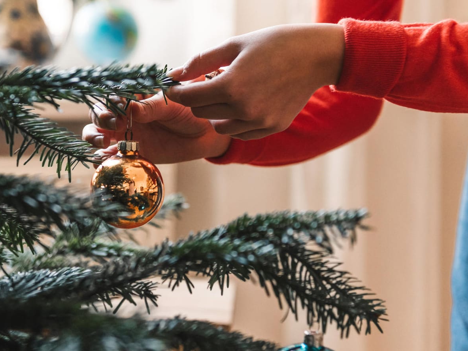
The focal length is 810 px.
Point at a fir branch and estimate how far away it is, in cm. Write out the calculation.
Pixel: (221, 265)
Edges: (13, 274), (381, 303)
Size in pixels = sqrt((381 - 13)**2 + (303 - 274)**2) = 369 px
Actual size ~ 30.2 cm
Depth = focal length * actual size / size in pixels = 810 * 30.2 / 369 = 66.3 cm
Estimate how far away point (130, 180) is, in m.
0.679
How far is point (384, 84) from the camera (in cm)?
75.4
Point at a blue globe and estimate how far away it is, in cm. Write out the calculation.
Pixel: (104, 32)
Edges: (76, 15), (133, 49)
Size in pixels = sqrt((133 - 76)**2 + (49 - 15)**2) = 66 px
Actual size ~ 12.5 cm
Depth = focal length * actual size / size in pixels = 810 * 12.5 / 66 = 153.4 cm
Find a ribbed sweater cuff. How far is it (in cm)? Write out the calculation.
Pixel: (372, 56)
Edges: (364, 94), (380, 21)
Size in pixels = sqrt((380 - 364)**2 + (94 - 21)**2) = 75 px
Actual size ~ 6.9 cm
Depth = focal length * actual size / size in pixels = 810 * 6.9 / 75 = 74.5 cm
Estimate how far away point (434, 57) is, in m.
0.754
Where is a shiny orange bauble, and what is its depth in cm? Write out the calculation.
Pixel: (131, 184)
Edges: (117, 142), (145, 223)
Size in pixels = sqrt((145 - 117)**2 + (223 - 142)**2) = 86 px
Actual size ~ 7.2 cm
Depth = focal length * actual size / size in pixels = 810 * 7.2 / 86 = 67.8 cm
